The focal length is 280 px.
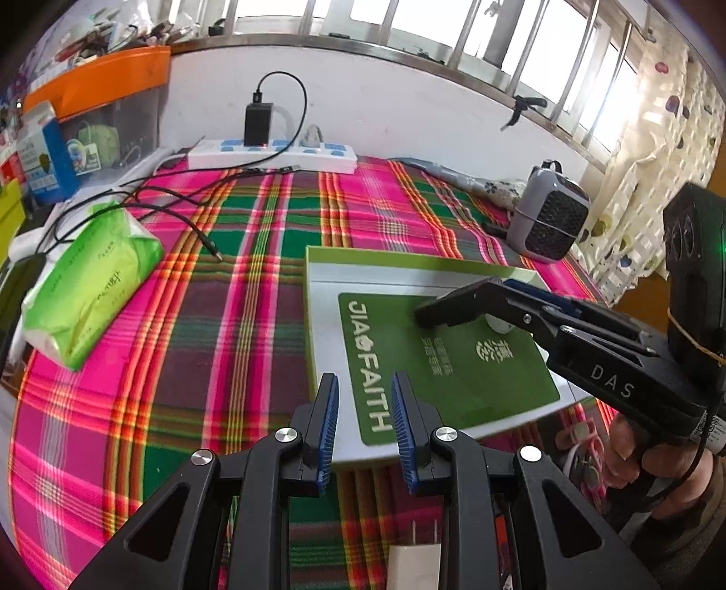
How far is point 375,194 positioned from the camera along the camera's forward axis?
14.01 inches

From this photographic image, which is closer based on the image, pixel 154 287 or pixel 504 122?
pixel 154 287

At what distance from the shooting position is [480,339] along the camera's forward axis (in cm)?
21.9

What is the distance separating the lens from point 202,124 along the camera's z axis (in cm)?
37.5

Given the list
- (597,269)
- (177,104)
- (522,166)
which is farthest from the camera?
(597,269)

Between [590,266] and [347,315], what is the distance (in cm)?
64.3

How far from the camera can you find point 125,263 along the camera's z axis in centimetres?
15.3

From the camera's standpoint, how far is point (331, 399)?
0.313 feet

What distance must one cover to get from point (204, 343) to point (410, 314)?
154 mm

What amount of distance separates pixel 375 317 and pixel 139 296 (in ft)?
0.623

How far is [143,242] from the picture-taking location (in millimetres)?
170

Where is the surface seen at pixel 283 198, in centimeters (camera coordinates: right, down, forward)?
(-9.1, -12.8, 29.7)

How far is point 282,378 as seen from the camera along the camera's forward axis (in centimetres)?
16.2

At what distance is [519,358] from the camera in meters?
0.216

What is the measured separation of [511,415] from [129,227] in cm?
33.1

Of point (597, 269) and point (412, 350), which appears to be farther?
point (597, 269)

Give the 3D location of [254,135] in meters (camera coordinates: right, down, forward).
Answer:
(-0.154, -0.248, 0.322)

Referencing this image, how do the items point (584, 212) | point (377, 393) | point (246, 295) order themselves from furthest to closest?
point (584, 212) > point (246, 295) > point (377, 393)

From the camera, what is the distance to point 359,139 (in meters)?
0.451

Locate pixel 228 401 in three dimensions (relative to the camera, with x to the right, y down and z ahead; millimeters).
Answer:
(-78, 54, 144)

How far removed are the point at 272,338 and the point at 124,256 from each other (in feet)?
0.455

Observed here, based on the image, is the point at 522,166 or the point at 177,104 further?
the point at 522,166

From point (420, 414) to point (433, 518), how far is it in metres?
0.094
